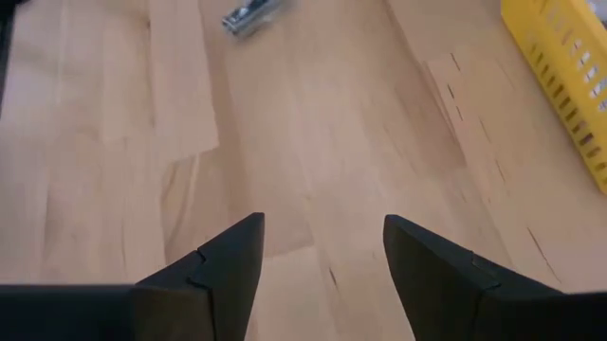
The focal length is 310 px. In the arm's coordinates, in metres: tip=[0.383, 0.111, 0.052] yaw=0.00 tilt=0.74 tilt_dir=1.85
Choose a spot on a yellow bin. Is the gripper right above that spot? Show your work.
Yellow bin: at (555, 26)
Where the gripper would land: (348, 245)
Error right in the image ≈ 0.104 m
Error up in the image ≈ 0.094 m
Image right, in the arm's axes = (cos(yaw), sin(yaw)) = (cos(0.00), sin(0.00)) = (1.000, 0.000)
Image up, in the arm's axes = (-sin(yaw), cos(yaw)) = (0.000, 1.000)
Move = error right * image right + error up * image up = 0.104 * (1.000, 0.000) + 0.094 * (0.000, 1.000) = (0.104, 0.094) m
Goal = tip + move = (0.383, 0.111) + (0.104, 0.094) = (0.487, 0.205) m
Distance to move = sqrt(0.104^2 + 0.094^2) = 0.140 m
Lined up (within 0.02 m)? 0.140 >= 0.02, so no
